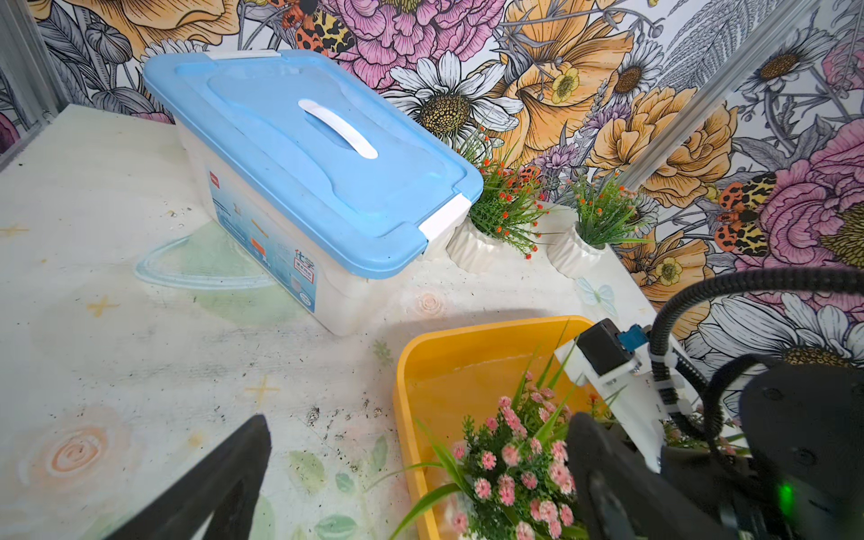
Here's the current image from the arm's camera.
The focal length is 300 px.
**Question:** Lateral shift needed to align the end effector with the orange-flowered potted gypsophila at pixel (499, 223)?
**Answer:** Right 0.118 m.

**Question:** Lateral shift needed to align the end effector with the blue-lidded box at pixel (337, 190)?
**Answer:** Left 0.079 m.

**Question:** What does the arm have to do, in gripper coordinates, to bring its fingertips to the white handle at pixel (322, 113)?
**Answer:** Left 0.114 m / up 0.072 m / forward 0.318 m.

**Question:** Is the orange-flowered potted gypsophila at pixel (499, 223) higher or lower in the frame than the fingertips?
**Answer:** Higher.

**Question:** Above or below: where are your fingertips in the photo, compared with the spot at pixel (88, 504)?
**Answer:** Above.

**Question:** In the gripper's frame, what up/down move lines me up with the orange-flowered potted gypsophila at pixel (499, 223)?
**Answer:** Down 0.074 m.

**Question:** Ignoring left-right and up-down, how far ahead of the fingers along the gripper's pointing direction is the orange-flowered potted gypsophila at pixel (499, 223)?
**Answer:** 0.376 m.

